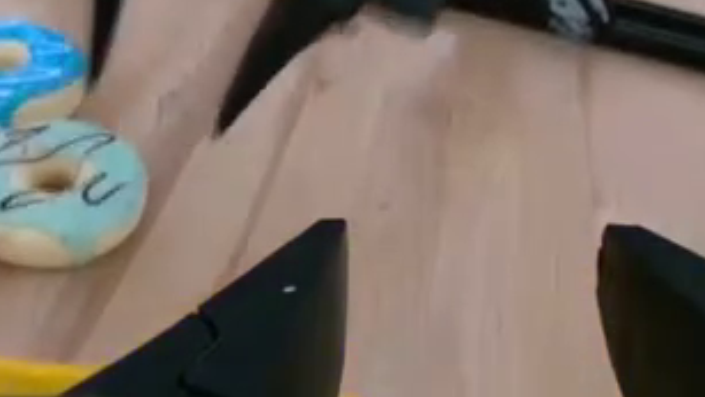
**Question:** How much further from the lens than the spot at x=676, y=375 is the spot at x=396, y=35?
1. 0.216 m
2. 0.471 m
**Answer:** 2

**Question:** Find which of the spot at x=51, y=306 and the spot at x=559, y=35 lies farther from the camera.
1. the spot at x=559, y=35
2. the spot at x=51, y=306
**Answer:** 1

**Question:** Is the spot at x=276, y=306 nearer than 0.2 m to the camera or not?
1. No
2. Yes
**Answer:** 2

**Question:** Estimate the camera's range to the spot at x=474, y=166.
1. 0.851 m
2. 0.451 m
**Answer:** 2

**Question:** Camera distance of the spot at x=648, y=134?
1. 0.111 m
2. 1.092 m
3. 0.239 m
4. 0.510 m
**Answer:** 4

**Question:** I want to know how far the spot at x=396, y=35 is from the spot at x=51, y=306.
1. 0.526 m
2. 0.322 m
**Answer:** 2

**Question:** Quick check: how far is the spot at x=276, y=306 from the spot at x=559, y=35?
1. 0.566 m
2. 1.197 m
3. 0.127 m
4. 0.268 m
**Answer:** 1

